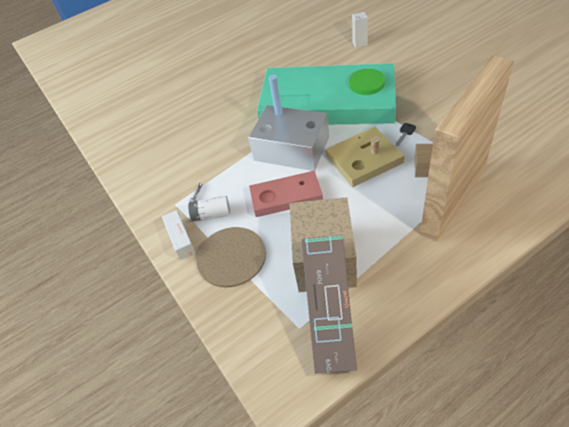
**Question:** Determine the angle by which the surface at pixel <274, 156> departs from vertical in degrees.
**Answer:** 0

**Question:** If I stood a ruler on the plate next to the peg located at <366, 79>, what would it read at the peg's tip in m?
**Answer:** 0.008

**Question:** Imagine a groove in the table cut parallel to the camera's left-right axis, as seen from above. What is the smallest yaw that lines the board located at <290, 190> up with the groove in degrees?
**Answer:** 11

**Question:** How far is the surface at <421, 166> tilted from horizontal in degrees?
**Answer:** 88

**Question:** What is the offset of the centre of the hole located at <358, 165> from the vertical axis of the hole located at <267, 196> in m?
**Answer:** 0.128

